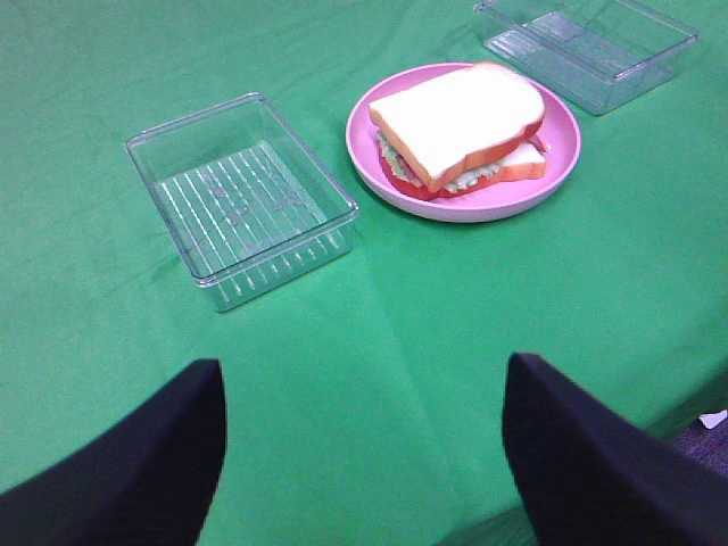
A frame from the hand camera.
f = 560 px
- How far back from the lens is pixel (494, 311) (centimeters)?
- 42.2 cm
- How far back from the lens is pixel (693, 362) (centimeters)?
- 39.0 cm
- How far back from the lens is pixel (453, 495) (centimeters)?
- 33.9 cm
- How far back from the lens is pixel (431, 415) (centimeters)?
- 37.1 cm
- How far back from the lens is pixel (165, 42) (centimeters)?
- 69.9 cm
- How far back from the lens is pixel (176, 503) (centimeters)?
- 9.3 cm
